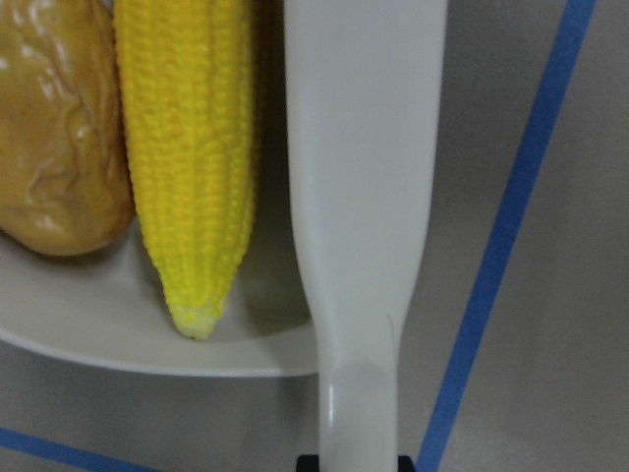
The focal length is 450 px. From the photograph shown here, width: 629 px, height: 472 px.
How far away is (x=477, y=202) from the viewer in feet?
0.59

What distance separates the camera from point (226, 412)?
0.676 ft

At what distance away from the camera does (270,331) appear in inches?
6.97

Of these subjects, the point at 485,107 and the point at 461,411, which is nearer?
the point at 485,107

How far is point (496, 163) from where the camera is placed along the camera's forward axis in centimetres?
17.7

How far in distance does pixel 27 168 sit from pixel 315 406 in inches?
5.77

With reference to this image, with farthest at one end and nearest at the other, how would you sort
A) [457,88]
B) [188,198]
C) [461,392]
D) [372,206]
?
1. [461,392]
2. [457,88]
3. [188,198]
4. [372,206]

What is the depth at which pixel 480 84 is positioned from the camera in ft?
0.57

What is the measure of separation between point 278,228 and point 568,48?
0.13 metres

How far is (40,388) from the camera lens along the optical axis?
21.1 cm

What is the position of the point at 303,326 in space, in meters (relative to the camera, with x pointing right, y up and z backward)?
(-0.005, -0.037, -0.180)

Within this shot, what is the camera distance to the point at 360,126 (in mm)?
122

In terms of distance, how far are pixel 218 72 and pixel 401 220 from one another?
0.237 feet

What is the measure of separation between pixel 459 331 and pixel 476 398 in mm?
31

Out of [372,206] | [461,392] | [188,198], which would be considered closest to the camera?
[372,206]

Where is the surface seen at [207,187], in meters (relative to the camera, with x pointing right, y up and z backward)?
(-0.035, 0.016, -0.150)

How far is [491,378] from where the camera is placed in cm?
19.3

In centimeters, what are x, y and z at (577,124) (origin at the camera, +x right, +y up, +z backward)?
(9.9, 4.2, -17.2)

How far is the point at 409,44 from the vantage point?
0.392 feet

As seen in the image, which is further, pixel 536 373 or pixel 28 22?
pixel 536 373

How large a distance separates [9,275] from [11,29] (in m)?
0.08

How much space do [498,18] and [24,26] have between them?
15.8cm
